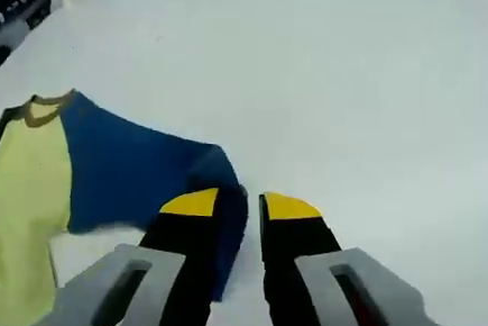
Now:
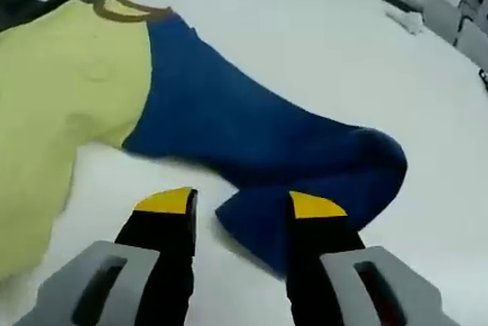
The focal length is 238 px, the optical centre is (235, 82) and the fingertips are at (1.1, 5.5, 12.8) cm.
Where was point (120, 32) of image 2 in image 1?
[46, 133]
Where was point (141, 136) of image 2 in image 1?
[77, 216]
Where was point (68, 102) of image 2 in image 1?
[32, 211]
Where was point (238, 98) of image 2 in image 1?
[140, 149]
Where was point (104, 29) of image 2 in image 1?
[36, 137]
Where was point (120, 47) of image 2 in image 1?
[48, 147]
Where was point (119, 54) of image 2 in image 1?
[48, 154]
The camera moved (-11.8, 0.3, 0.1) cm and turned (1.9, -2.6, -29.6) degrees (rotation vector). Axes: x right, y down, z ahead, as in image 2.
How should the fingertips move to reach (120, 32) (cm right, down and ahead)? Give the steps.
Same point in image 1: (46, 133)
Lens distortion: too large to triangulate
Depth ≈ 26.1 cm
Right of the camera ≈ -14.0 cm
Down from the camera ≈ -6.2 cm
Offset = (right, down, depth) - fingertips = (-14.0, -6.2, 26.1) - (1.1, 5.5, 12.8) = (-15.1, -11.7, 13.3) cm
Would closing now pinch that exact spot? no
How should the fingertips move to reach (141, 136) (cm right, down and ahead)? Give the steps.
Same point in image 1: (77, 216)
Lens distortion: too large to triangulate
Depth ≈ 16.9 cm
Right of the camera ≈ -7.1 cm
Down from the camera ≈ 4.1 cm
Offset = (right, down, depth) - fingertips = (-7.1, 4.1, 16.9) - (1.1, 5.5, 12.8) = (-8.2, -1.4, 4.1) cm
Would closing now pinch that exact spot? no
